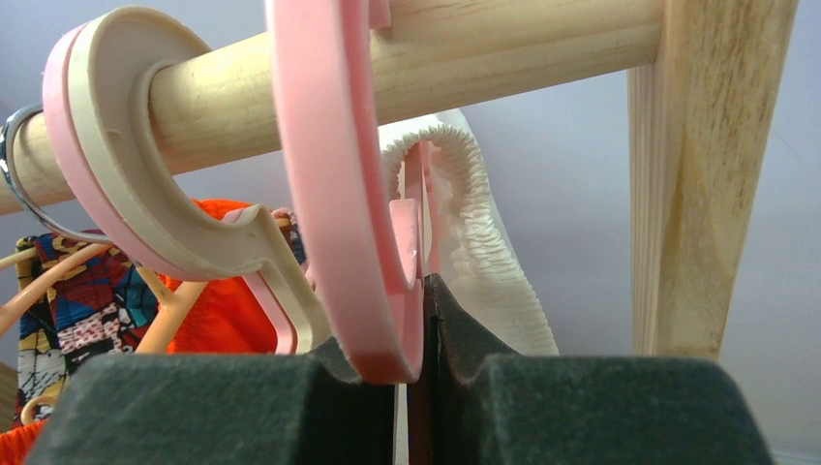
Q1. From the camera's view, which way would the wooden post seen at [707, 174] have to be slid to move it away from the gripper, right or left?
A1. right

Q2. A mislabeled point sits on the rod seen at [484, 57] although it was supposed to mark the wooden post seen at [707, 174]. Is the mistake an offset to the right or left?
A2. left

